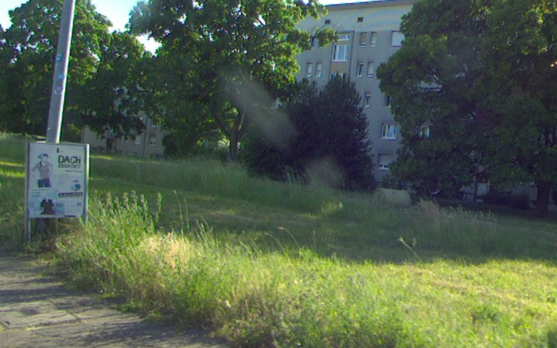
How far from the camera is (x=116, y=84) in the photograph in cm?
7023

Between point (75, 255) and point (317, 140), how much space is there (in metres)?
37.0

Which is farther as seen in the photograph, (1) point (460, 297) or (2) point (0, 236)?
(2) point (0, 236)

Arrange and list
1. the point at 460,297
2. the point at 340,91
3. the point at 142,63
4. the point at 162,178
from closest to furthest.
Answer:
the point at 460,297
the point at 162,178
the point at 340,91
the point at 142,63

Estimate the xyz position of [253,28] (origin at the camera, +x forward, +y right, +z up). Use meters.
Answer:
(30.38, -1.03, 6.58)

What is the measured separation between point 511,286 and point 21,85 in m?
70.6

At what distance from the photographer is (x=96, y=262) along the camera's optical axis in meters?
6.92

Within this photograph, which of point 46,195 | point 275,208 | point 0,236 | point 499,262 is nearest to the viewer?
point 46,195

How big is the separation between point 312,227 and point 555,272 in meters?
5.31

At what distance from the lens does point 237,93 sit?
103ft

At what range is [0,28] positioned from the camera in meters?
68.3

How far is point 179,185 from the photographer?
2198cm

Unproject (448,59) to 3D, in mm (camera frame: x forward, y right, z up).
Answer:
(28490, 7917, 5170)

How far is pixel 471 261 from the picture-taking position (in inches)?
403

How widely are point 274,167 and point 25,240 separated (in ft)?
115

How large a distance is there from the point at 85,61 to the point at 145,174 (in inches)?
1877

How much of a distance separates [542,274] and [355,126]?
3547 cm

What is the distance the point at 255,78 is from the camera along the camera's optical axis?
28.8 m

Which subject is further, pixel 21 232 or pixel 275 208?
pixel 275 208

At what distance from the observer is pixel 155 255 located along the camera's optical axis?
6825 millimetres

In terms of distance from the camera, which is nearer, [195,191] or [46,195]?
[46,195]

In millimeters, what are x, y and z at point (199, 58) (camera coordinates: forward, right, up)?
(29237, -3349, 4944)

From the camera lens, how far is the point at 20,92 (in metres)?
70.8
